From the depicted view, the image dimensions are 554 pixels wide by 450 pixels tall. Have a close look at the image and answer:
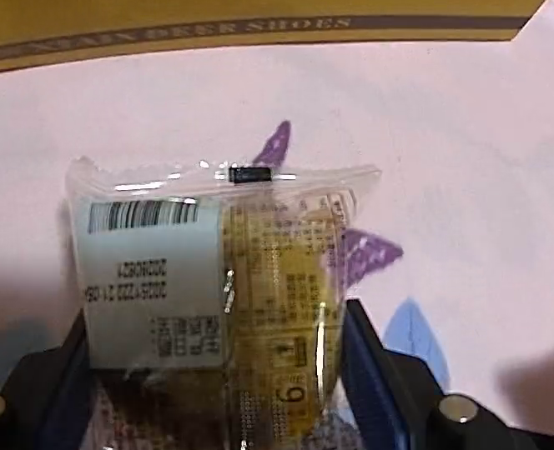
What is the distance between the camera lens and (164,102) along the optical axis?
0.561ft

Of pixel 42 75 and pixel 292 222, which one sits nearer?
pixel 292 222

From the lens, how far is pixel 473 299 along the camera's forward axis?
0.554 ft

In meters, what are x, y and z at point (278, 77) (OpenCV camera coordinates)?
(0.001, -0.053, 0.181)

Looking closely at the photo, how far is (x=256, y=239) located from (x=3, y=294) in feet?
0.300

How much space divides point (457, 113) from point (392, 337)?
91 mm

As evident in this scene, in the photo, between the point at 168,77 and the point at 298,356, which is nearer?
the point at 298,356

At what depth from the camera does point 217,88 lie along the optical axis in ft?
0.576

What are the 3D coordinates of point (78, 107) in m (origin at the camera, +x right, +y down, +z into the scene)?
(-0.068, -0.040, 0.165)

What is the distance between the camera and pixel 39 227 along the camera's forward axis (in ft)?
0.496

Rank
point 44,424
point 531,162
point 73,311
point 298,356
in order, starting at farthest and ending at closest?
point 531,162 > point 73,311 > point 298,356 > point 44,424

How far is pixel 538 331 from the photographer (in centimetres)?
16.9

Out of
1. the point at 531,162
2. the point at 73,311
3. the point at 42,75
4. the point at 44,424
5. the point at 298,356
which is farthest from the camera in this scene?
the point at 531,162

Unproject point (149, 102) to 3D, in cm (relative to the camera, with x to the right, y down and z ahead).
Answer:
(-4.4, -4.3, 17.0)

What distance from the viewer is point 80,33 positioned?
15.4 centimetres

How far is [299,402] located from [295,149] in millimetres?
94

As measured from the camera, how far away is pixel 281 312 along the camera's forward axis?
10.2 cm

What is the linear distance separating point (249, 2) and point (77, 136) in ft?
0.242

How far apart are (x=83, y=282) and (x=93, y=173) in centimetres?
6.5

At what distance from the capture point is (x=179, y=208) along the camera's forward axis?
0.334 ft

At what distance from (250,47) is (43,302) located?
0.379ft

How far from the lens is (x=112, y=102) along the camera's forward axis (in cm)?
16.8

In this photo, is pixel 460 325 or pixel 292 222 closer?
pixel 292 222
